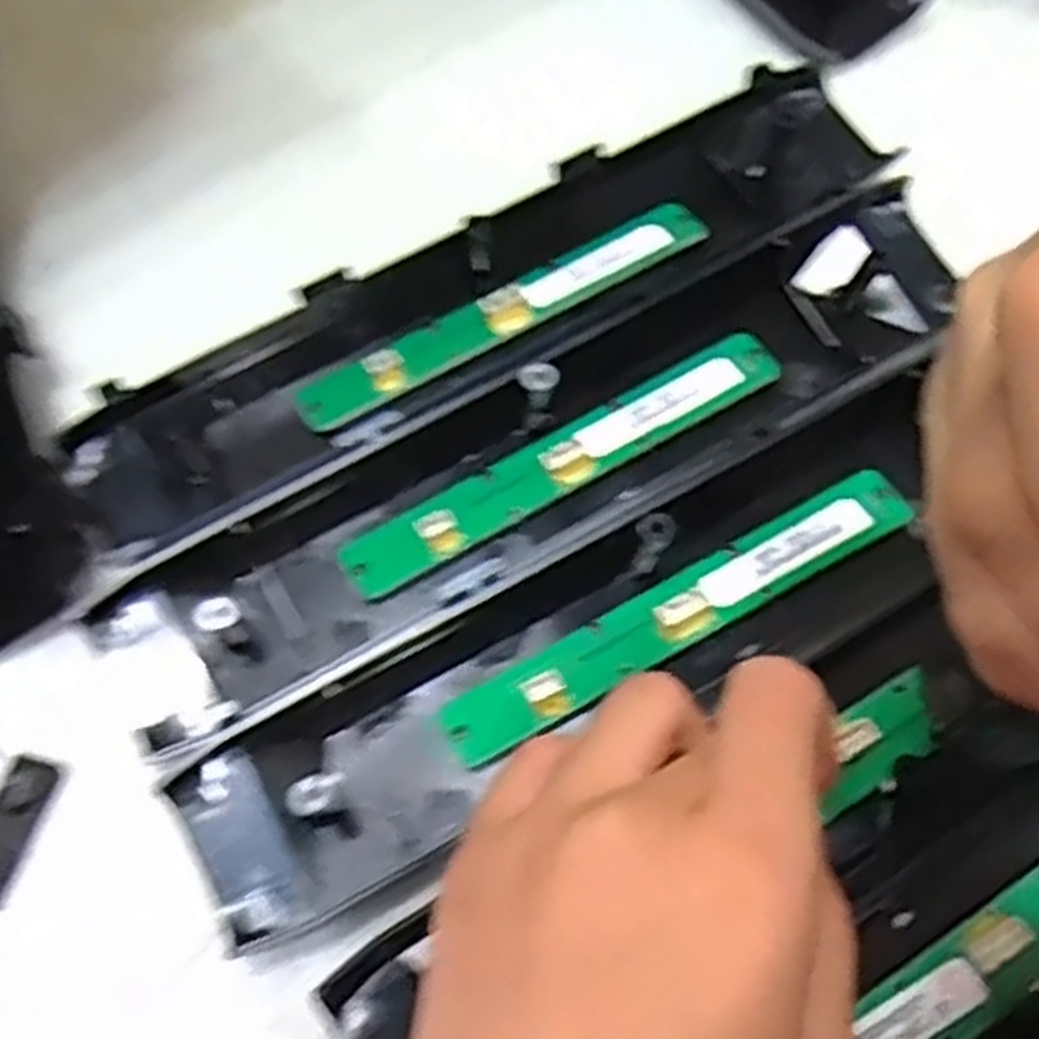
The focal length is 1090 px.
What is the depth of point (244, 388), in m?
0.326
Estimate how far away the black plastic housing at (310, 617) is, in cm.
30.9
